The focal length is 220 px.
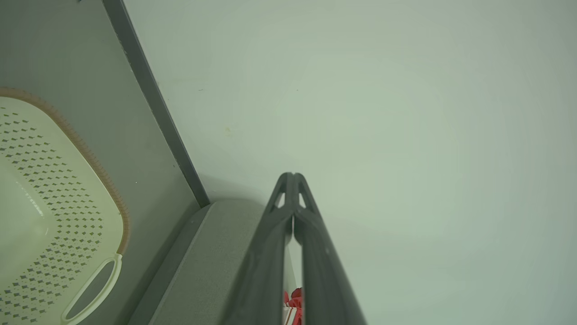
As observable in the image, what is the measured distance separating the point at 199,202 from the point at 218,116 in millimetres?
361

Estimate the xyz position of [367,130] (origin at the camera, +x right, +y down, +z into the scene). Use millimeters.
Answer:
(216, -113, 603)

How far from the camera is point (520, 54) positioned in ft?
1.502

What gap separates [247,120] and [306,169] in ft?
0.757

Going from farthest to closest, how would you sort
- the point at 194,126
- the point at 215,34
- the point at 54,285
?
1. the point at 194,126
2. the point at 215,34
3. the point at 54,285

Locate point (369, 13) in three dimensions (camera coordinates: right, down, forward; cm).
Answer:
(17.1, -33.7, 45.6)

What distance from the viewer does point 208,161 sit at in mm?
696

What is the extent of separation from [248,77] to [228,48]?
76mm

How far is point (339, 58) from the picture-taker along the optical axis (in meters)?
0.510

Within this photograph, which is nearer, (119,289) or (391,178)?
(119,289)

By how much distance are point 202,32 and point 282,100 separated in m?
0.240

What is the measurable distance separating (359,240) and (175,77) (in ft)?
2.536

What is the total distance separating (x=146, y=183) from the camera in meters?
0.623

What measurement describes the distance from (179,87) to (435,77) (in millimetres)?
638

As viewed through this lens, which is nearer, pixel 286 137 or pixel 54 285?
pixel 54 285

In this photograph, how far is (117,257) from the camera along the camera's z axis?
0.371m

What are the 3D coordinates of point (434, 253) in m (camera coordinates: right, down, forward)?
(0.535, 0.301, 0.790)

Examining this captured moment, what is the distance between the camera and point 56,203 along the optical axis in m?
0.345

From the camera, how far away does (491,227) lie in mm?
687

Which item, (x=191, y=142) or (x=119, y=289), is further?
(x=191, y=142)

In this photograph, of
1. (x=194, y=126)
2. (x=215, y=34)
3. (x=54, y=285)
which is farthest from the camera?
(x=194, y=126)

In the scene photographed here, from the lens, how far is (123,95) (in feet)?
1.813

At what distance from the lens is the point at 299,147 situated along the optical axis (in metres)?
0.645
